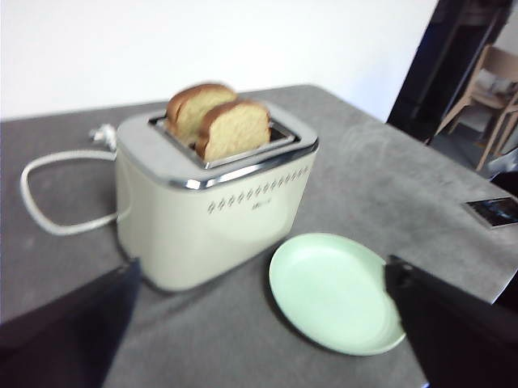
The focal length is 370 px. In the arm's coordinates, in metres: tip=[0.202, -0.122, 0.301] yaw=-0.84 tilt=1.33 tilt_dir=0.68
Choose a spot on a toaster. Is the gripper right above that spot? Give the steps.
Toaster: at (211, 210)
Spot straight below the gripper: below the picture
Error right in the picture ≈ -0.030 m
Error up in the picture ≈ 0.223 m
Picture right, in the arm's axes = (cos(yaw), sin(yaw)) = (cos(-0.84), sin(-0.84)) = (0.667, -0.745)
Picture up, in the arm's axes = (-sin(yaw), cos(yaw)) = (0.745, 0.667)
Move = error right · picture right + error up · picture up = -0.030 · (0.667, -0.745) + 0.223 · (0.745, 0.667) = (0.146, 0.171) m
New position = tip + move = (0.202, -0.122) + (0.146, 0.171) = (0.348, 0.049) m
Distance to move = √(0.146² + 0.171²) = 0.225 m
Lined up (within 0.02 m)? 0.225 ≥ 0.02, so no
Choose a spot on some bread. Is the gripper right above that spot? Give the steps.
Bread: at (235, 130)
Spot straight below the gripper: below the picture
Error right in the picture ≈ -0.016 m
Error up in the picture ≈ 0.301 m
Picture right, in the arm's axes = (cos(yaw), sin(yaw)) = (cos(-0.84), sin(-0.84)) = (0.667, -0.745)
Picture up, in the arm's axes = (-sin(yaw), cos(yaw)) = (0.745, 0.667)
Move = error right · picture right + error up · picture up = -0.016 · (0.667, -0.745) + 0.301 · (0.745, 0.667) = (0.214, 0.213) m
New position = tip + move = (0.202, -0.122) + (0.214, 0.213) = (0.416, 0.091) m
Distance to move = √(0.214² + 0.213²) = 0.302 m
Lined up (within 0.02 m)? 0.302 ≥ 0.02, so no
